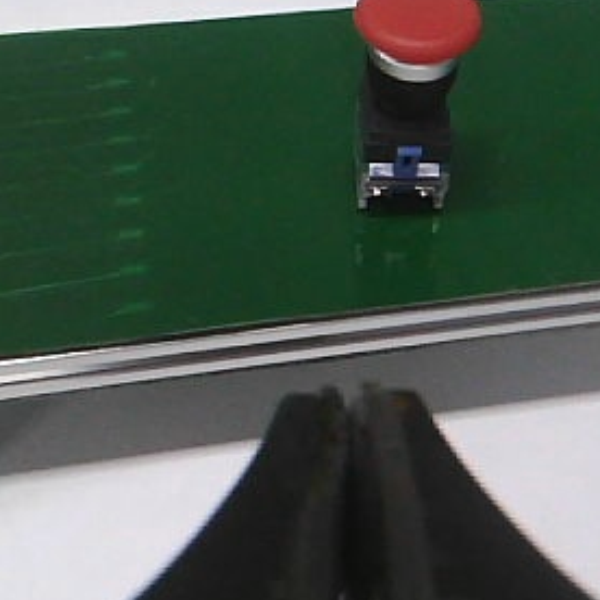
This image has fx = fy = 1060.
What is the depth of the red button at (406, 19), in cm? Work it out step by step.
Actual span ~ 3.6 cm
Edges: (355, 19), (479, 19)
Apparent span = 479 - 355 = 124 px
Distance = focal length * actual span / apparent span = 1060 * 3.6 / 124 = 30.8 cm
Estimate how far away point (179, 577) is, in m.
0.08
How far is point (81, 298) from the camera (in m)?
0.33
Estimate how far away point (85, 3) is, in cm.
52.6
